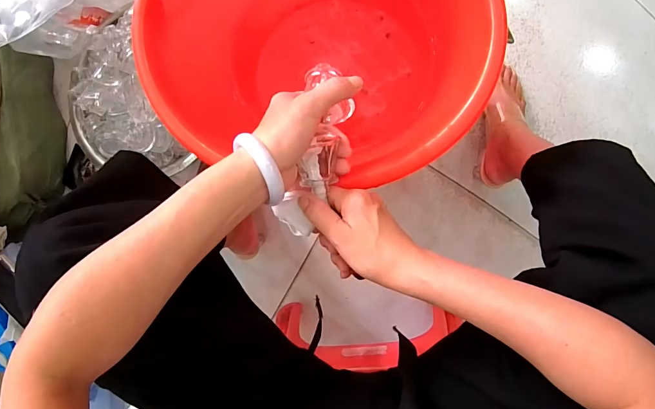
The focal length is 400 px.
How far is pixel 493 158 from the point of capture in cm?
57.1

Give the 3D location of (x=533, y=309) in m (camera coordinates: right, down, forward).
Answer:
(0.145, 0.067, 0.240)

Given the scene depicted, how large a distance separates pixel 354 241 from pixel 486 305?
11.0cm

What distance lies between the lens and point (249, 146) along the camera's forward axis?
28.0cm

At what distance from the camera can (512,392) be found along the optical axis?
1.048 feet

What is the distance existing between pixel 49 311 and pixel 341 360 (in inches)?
15.74

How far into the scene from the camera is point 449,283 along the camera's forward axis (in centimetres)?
27.0

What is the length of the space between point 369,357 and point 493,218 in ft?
1.116

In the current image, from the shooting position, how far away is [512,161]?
52.5 centimetres

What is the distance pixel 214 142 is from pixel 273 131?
4.95 inches

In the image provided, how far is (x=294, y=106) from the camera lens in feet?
0.964

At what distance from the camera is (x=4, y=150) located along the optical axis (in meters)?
0.546

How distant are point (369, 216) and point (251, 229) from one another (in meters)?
0.363

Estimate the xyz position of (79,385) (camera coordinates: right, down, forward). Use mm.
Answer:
(-165, 117, 205)

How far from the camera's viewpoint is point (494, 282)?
10.31 inches

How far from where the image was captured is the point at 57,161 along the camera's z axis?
66.0 centimetres

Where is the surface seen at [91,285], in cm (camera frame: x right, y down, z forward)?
(-15.0, 4.8, 21.6)

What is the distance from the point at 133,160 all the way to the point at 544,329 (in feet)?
1.524
